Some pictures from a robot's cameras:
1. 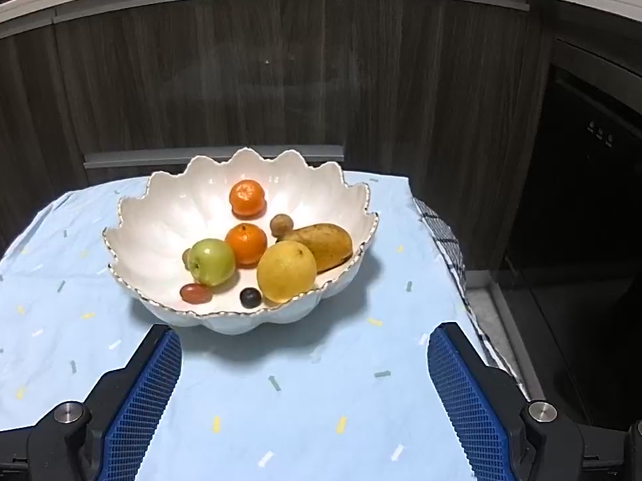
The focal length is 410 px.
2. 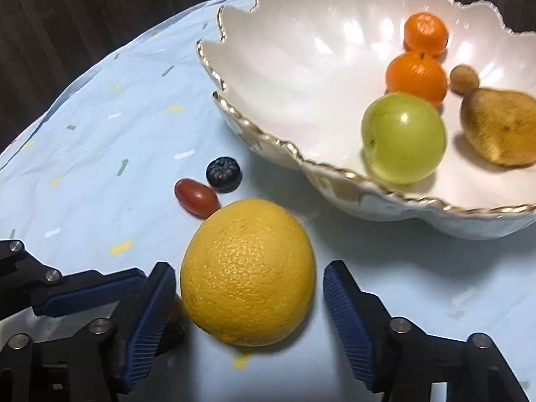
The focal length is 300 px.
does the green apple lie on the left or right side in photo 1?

left

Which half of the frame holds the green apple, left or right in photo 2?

right

